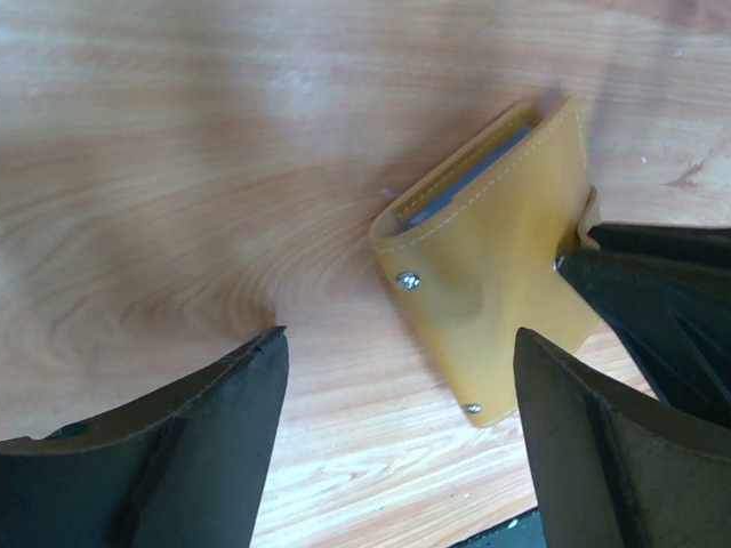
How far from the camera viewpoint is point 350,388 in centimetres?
17.7

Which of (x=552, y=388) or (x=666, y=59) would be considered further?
(x=666, y=59)

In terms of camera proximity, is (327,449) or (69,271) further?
(327,449)

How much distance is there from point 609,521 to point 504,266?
9.0 cm

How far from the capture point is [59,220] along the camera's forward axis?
0.115 m

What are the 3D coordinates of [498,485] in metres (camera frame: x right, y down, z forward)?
(0.071, 0.113, 0.256)

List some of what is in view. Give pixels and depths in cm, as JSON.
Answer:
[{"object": "card holder", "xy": [492, 274], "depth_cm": 15.5}]

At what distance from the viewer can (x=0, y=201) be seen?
0.358 feet

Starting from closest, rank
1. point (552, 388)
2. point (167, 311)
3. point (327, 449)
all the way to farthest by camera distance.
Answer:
point (552, 388) → point (167, 311) → point (327, 449)

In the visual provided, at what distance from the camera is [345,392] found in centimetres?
17.7

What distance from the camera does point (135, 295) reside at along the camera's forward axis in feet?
0.426

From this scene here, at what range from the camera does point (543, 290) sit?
0.172 meters

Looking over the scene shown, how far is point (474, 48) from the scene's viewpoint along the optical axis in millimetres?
139

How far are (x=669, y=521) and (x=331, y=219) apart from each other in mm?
109

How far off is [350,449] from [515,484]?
12.4 centimetres

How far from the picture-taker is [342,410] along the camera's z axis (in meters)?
0.180

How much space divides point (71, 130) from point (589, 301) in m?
0.153

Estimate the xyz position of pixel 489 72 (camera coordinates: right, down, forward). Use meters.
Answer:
(0.037, -0.060, 0.145)
